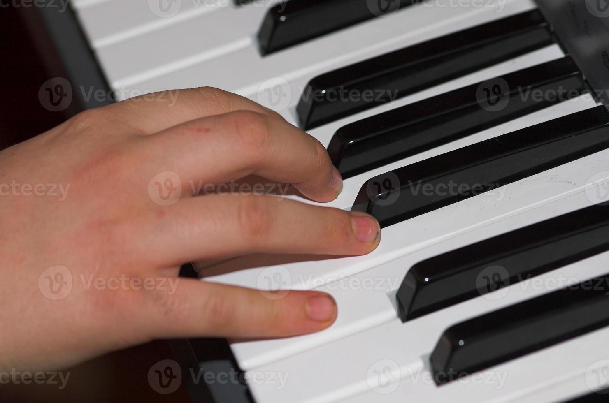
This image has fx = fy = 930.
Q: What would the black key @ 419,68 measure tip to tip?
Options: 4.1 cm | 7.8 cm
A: 7.8 cm
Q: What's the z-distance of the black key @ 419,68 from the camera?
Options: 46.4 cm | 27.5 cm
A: 27.5 cm
